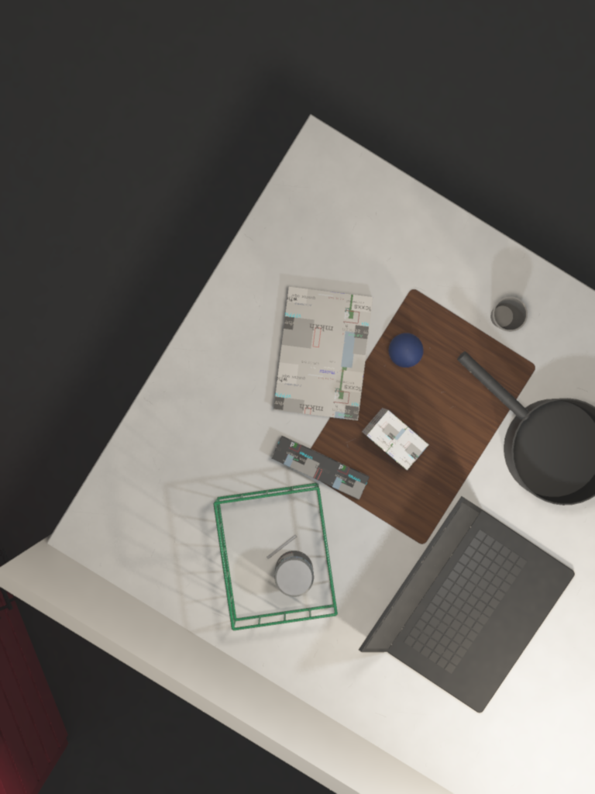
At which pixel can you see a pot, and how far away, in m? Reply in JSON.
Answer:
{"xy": [547, 443], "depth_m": 2.573}

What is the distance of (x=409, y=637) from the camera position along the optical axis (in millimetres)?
2569

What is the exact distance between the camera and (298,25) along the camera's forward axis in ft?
10.613

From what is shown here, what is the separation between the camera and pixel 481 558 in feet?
8.423

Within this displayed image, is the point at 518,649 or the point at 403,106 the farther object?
the point at 403,106

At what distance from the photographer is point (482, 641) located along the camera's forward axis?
257.1 cm

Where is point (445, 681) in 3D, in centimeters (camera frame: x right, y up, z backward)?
(28.7, -55.1, -257.2)

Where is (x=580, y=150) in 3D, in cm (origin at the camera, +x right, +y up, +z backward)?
(69.3, 60.4, -324.2)

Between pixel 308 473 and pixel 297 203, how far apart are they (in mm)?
523

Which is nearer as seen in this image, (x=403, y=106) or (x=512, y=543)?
(x=512, y=543)

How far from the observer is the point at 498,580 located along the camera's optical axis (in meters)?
2.568

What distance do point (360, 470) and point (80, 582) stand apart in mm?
577

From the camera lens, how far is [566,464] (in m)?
2.574

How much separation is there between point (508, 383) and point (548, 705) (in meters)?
0.634

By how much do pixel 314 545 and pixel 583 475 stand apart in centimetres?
54.0

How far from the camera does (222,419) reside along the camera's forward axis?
101.37 inches

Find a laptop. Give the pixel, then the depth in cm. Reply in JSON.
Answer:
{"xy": [470, 605], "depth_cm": 257.0}

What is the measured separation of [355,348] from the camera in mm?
2546

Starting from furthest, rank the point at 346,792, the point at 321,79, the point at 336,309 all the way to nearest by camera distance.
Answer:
the point at 321,79, the point at 336,309, the point at 346,792
